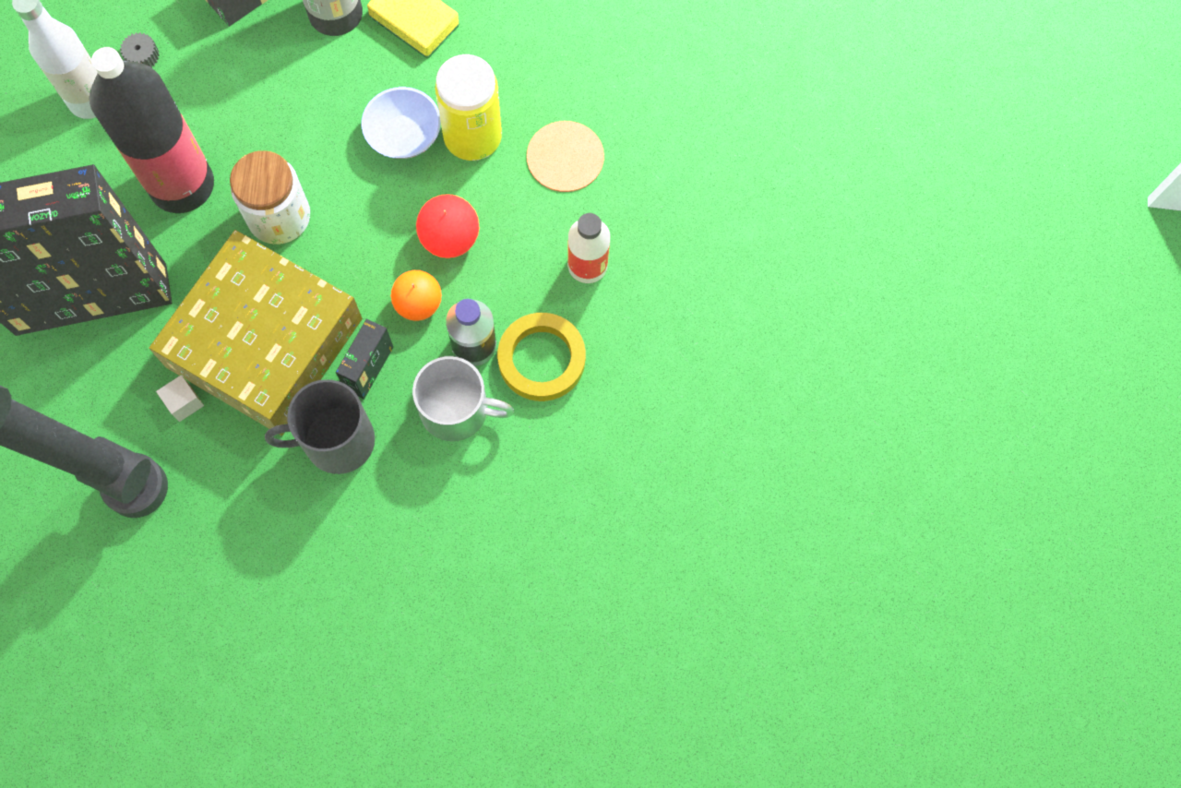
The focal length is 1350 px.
Operator: From the box seen at (x=72, y=253), how far is the bottle seen at (x=59, y=56)? Answer in a sentence.
Robot: That's roughly 30 cm.
Operator: Checking: how far is the box seen at (x=72, y=253) from my camera right now? Tell me briefly.
Robot: 155 cm.
Operator: How far is the coaster seen at (x=565, y=156) from me, looking through this camera? Tell me briefly.
Robot: Estimated at 182 cm.
